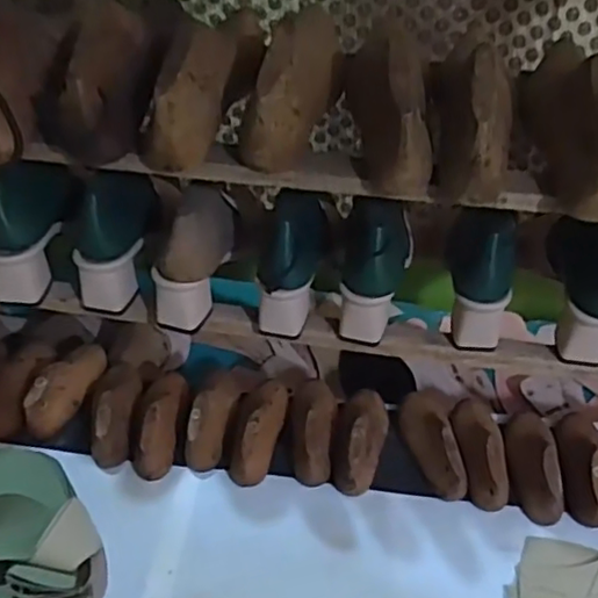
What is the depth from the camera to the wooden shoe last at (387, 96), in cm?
61.3
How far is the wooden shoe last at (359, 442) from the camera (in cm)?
76.2
